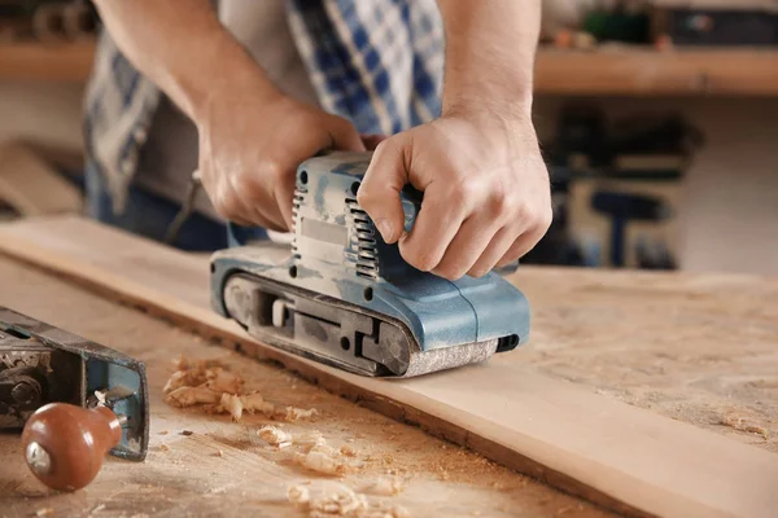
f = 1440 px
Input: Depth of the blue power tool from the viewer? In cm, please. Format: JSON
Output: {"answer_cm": 93.0}
